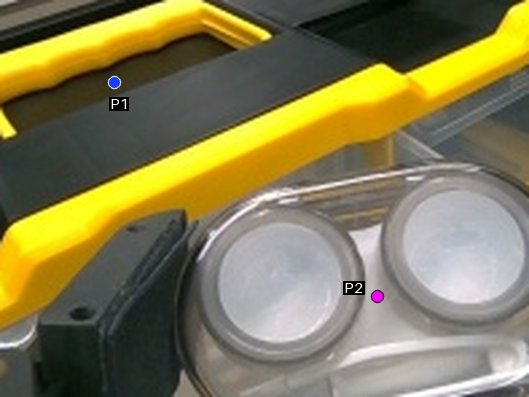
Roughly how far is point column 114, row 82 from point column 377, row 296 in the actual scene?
209 millimetres

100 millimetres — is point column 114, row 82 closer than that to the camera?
No

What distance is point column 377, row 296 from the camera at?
77 millimetres

